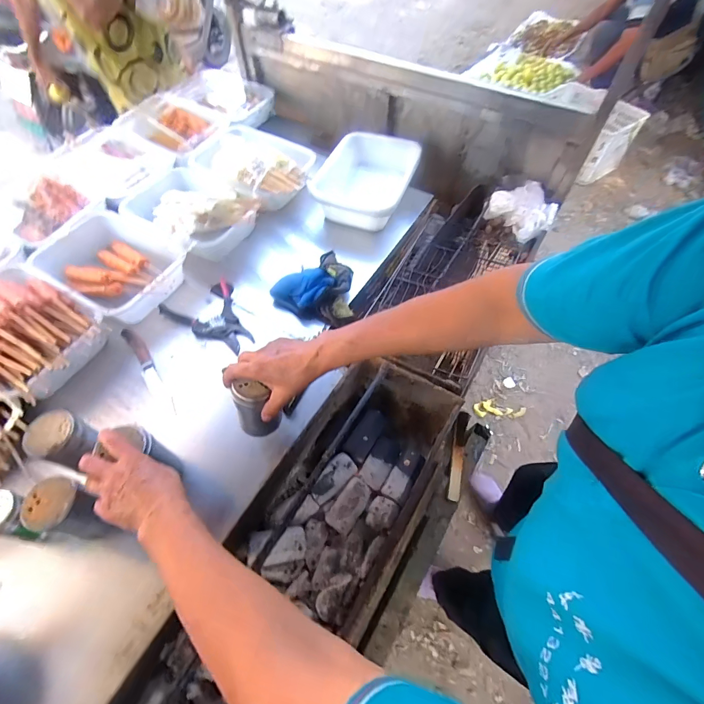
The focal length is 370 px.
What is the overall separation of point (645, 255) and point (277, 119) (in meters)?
1.111

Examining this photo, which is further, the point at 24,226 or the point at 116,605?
the point at 24,226

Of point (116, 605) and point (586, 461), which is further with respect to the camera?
point (116, 605)

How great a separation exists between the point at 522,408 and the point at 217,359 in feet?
3.963

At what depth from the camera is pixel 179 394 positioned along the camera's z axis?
2.165 ft

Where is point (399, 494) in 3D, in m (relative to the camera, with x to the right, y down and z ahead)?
(0.074, 0.223, 0.580)

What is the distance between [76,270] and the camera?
74.4 cm

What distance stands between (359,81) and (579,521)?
1.041 m

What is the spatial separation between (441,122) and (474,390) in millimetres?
973

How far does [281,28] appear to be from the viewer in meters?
0.937

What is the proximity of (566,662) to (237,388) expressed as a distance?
41.7cm

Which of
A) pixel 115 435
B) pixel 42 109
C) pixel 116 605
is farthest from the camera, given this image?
pixel 42 109

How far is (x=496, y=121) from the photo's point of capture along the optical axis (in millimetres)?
847

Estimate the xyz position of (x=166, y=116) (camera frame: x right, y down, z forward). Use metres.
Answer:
(-0.487, -0.620, 0.980)

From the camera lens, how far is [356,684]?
23.5cm

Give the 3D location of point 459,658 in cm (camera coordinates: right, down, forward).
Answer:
(30.6, 86.9, 105.6)

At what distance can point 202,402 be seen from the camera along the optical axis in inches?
25.87

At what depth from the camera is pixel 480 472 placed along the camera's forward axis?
51.86 inches

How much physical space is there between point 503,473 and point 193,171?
1335 millimetres

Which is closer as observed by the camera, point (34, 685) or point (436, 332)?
point (436, 332)

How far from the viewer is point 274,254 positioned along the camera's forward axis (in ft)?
3.121

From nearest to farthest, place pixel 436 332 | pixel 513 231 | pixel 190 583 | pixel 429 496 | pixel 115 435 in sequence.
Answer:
pixel 190 583 → pixel 436 332 → pixel 115 435 → pixel 429 496 → pixel 513 231

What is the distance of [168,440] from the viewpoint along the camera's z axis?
61.7 centimetres
